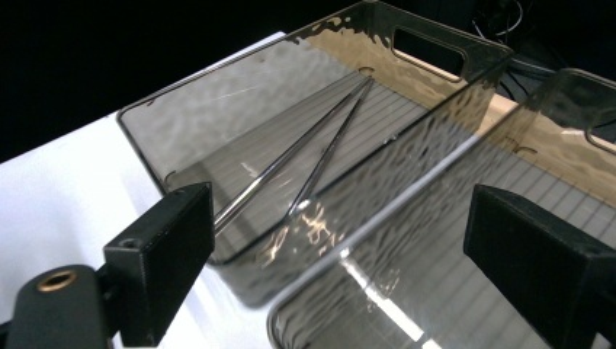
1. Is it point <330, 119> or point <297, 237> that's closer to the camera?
Point <297, 237>, by the look of it.
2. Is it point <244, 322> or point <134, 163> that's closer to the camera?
Point <244, 322>, by the look of it.
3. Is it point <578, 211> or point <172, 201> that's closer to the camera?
Point <172, 201>, by the look of it.
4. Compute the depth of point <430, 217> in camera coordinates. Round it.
It's about 8 inches away.
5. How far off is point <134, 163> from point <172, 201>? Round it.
approx 10 inches
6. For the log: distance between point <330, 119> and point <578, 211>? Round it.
About 8 inches apart.
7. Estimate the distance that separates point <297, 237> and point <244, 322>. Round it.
They're about 3 inches apart.
